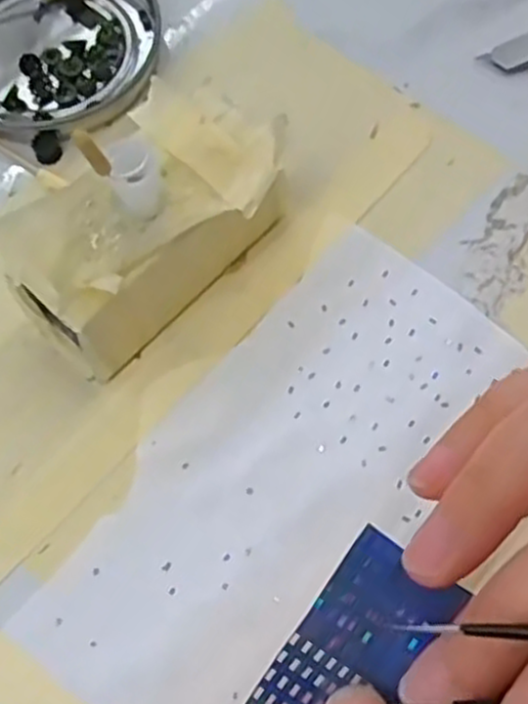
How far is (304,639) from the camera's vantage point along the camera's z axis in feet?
0.479

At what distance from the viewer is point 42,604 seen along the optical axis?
0.680 feet

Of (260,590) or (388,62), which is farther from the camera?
(388,62)

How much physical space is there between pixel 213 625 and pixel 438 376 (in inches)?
3.75

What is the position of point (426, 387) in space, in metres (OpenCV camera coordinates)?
(0.047, 0.010, 0.227)

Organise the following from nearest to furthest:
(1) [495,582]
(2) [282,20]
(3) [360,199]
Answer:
(1) [495,582]
(3) [360,199]
(2) [282,20]

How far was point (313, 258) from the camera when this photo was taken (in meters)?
0.248

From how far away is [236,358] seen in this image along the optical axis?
0.235 m

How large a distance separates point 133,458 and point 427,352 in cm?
9.1

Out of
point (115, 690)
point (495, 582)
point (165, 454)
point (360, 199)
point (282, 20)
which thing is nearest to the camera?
point (495, 582)

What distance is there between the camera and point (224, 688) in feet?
0.639

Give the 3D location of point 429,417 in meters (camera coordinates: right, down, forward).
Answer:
(0.048, 0.019, 0.223)

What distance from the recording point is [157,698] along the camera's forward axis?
19.5 cm

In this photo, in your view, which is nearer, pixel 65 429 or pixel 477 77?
pixel 65 429

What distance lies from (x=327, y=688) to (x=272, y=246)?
144 mm

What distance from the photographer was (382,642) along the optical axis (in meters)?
0.148

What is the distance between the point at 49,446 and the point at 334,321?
9.1 cm

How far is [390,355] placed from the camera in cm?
23.3

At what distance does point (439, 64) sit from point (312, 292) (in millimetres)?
99

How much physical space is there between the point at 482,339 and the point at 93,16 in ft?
0.592

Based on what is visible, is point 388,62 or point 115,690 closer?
point 115,690

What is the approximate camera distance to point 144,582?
0.208 m

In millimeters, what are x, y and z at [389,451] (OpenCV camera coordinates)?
(35, 28, 219)
